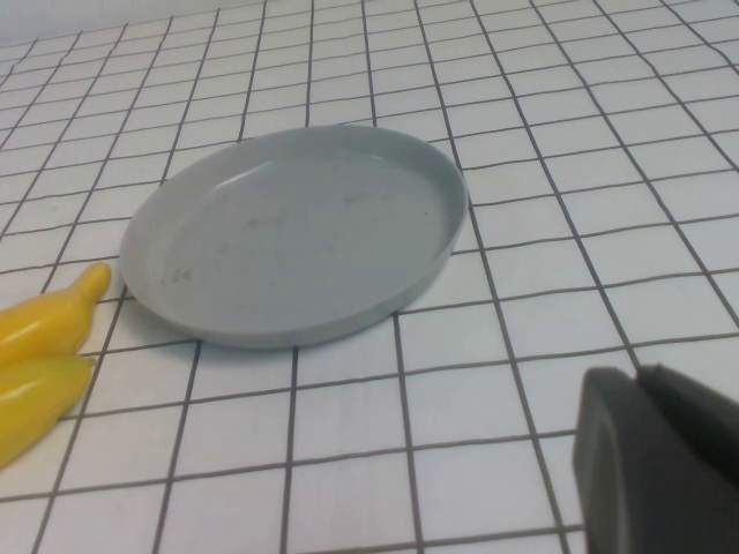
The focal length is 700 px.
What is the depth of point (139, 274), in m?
0.378
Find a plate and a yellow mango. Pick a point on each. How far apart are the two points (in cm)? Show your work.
Plate: at (291, 239), depth ≈ 39.5 cm
Yellow mango: at (50, 323), depth ≈ 33.0 cm
Gap in the image plane ≈ 11.4 cm
Depth gap = 39.5 - 33.0 = 6.5 cm
Total distance = √(gap in the image plane² + depth gap²) = √(11.4² + 6.5²) = 13.1 cm
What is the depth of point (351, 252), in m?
0.378
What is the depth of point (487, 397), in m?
0.293
